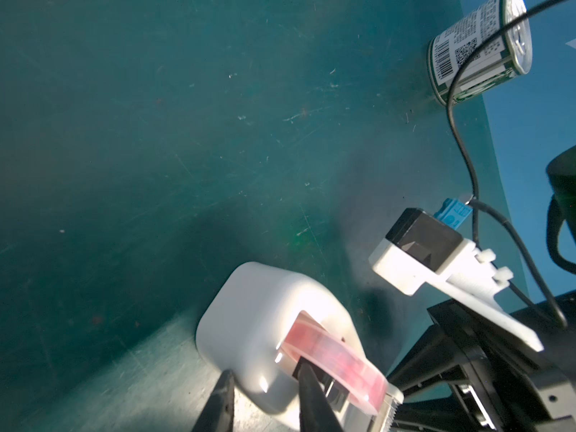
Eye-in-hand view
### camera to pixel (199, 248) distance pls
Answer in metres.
0.118 metres

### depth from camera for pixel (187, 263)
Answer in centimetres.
11.4 centimetres

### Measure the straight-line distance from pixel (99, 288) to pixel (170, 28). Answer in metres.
0.119 metres

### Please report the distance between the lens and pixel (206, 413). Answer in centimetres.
6.5 centimetres

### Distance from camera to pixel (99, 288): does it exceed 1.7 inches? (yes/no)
yes

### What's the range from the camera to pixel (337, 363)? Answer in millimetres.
96 millimetres

